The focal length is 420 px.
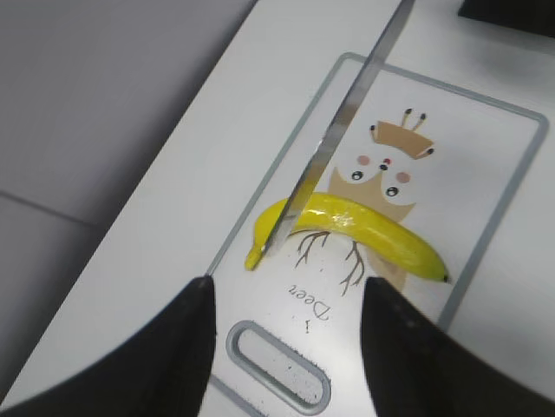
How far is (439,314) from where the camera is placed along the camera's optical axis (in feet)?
1.200

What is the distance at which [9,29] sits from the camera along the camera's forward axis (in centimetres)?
37.0

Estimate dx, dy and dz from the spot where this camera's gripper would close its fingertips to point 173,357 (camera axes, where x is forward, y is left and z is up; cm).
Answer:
(-3.8, 2.2, 0.2)

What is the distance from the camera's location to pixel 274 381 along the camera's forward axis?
39.6cm

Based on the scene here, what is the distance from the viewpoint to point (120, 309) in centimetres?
47.3

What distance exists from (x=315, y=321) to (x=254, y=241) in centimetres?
9.3

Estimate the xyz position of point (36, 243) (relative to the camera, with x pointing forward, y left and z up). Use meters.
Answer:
(0.490, 0.276, -0.054)

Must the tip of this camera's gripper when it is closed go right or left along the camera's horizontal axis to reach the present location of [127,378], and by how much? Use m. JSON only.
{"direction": "left", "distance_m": 0.027}

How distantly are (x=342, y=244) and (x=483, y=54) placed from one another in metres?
0.229

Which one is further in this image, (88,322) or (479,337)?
(88,322)

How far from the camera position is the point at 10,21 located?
368 mm

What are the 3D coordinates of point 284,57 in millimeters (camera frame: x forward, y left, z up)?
(490, -5, 159)

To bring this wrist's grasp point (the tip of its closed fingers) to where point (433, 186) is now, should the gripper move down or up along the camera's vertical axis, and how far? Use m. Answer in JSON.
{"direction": "up", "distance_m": 0.042}

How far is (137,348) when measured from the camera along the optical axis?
3.18 inches

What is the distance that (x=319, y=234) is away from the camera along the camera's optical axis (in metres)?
0.417

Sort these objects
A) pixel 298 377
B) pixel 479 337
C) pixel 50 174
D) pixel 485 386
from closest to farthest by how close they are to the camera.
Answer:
1. pixel 485 386
2. pixel 479 337
3. pixel 298 377
4. pixel 50 174

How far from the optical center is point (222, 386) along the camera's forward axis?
0.411 meters

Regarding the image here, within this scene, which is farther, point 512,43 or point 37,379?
point 37,379

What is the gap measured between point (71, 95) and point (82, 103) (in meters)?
0.016

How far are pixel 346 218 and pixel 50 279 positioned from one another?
1.239 ft

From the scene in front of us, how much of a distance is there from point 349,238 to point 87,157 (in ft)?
1.020

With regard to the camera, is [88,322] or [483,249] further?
[88,322]

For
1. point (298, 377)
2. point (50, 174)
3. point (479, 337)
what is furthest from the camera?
point (50, 174)

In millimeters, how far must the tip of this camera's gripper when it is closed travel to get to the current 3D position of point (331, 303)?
289

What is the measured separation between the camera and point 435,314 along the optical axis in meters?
0.367

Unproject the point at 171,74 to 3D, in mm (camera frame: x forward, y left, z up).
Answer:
(532, 134, 152)

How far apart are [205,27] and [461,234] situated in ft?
1.283
